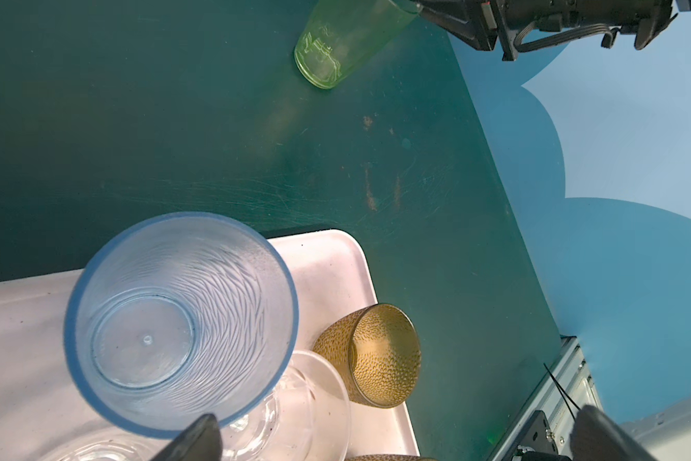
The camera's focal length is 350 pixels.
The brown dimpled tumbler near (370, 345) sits 17.5 cm from the gripper's fingertips.
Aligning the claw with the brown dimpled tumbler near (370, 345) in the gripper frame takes 1.8 cm to the left and 10.8 cm down.
